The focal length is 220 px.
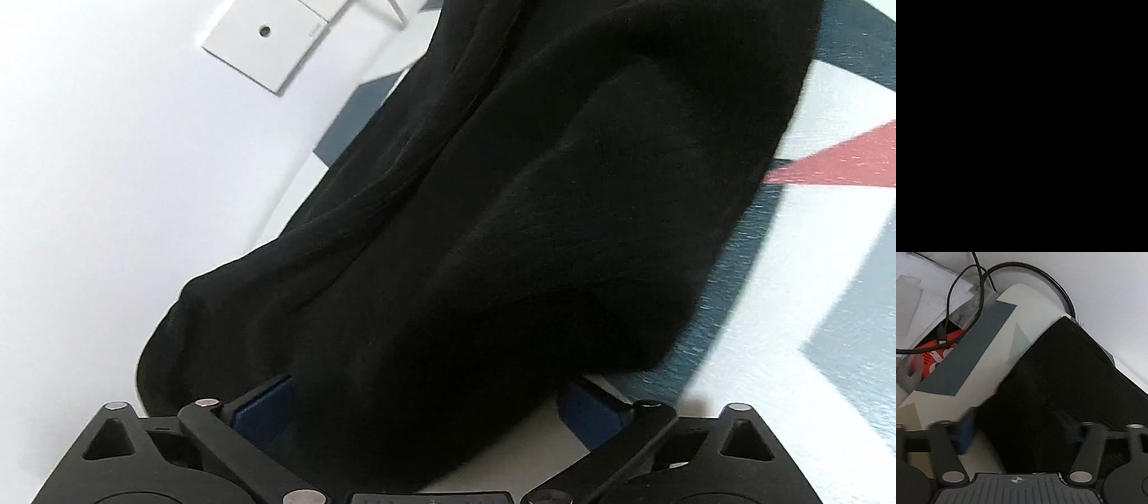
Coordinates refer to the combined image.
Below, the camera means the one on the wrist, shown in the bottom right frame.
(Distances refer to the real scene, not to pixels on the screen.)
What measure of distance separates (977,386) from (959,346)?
4.3cm

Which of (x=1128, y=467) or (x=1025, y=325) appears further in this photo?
(x=1025, y=325)

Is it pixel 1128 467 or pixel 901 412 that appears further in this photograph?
pixel 901 412

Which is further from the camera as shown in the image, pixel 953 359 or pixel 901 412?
pixel 953 359

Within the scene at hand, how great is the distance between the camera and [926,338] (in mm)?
194

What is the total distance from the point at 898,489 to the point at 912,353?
0.127 metres

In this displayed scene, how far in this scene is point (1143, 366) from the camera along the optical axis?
0.294 meters

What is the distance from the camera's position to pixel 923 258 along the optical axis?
0.240 meters

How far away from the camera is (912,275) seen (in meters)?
0.205

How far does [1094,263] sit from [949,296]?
177 mm

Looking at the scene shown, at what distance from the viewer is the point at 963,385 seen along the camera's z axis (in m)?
0.175

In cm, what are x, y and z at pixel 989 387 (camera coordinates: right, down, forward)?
(-2.7, 0.8, 18.5)

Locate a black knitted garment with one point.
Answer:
(1074, 379)

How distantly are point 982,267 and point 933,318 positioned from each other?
0.119m

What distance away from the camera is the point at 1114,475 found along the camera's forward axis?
62 mm

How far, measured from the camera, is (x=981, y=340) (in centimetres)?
20.8

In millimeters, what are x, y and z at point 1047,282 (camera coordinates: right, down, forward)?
(33, -123, 264)

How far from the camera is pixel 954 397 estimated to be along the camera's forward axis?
0.543 ft

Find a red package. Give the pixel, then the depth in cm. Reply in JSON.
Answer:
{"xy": [933, 355], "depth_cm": 17.9}
